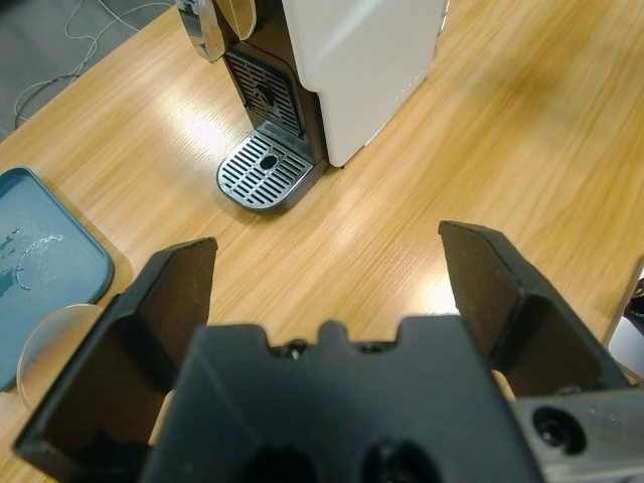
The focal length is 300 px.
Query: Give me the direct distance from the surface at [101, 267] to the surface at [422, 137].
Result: 359 mm.
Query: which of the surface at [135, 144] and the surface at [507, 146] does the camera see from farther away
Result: The surface at [135, 144].
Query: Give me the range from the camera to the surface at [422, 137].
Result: 322 mm.
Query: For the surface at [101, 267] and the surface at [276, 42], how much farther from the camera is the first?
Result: 111 mm.
